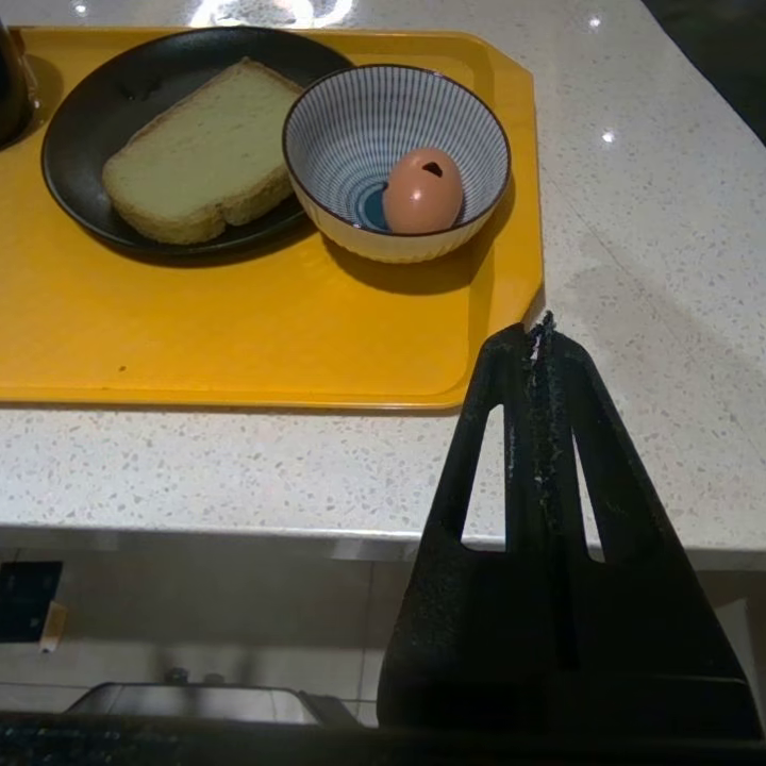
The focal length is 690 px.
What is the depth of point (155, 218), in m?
0.371
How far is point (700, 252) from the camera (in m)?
0.414
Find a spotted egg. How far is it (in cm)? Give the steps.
Pixel: (425, 192)
Opposite edges: (422, 149), (422, 235)
Size in pixels = 235 - 149 = 86 px
True size ≈ 4.4 cm
Depth = focal length × true size / size in pixels = 690 × 4.4 / 86 = 35.3 cm
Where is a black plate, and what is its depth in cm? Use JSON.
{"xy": [90, 118], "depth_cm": 43.3}
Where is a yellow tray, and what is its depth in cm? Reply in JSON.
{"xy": [101, 340], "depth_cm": 36.7}
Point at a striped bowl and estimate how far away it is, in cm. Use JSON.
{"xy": [377, 118], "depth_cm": 37.7}
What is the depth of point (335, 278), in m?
0.389
